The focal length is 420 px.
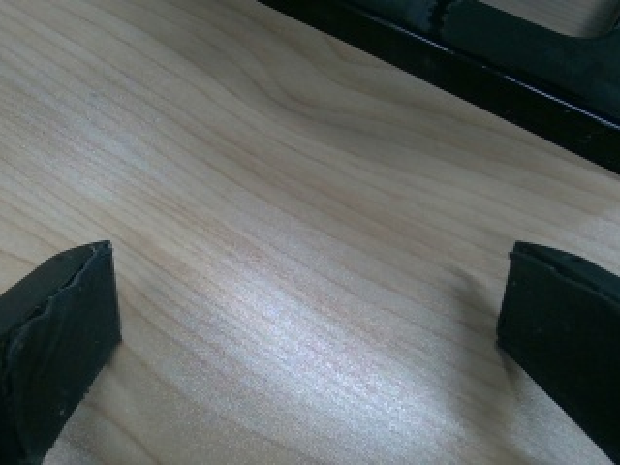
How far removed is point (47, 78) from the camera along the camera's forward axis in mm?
131

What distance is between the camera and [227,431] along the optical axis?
0.292 ft

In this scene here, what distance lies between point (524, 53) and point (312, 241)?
0.279 ft

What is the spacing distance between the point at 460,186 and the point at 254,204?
2.29 inches

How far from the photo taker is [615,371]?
68 millimetres

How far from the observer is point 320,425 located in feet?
0.300

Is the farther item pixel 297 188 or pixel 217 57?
pixel 217 57

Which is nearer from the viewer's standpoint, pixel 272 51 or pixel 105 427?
pixel 105 427

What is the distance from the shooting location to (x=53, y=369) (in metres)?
0.061

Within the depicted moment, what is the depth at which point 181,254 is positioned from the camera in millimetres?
107

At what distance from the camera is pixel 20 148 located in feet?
0.388

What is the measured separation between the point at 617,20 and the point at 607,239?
0.071 m

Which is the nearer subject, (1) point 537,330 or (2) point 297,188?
(1) point 537,330

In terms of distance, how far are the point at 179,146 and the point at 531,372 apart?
10.5 cm

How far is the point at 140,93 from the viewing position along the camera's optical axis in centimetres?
13.1

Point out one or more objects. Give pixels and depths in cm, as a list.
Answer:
- table (250, 194): 11.7 cm

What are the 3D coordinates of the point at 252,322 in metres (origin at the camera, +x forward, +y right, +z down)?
(0.100, -0.014, 0.022)

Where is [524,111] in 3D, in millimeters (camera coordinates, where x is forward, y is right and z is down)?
(130, 63, -36)
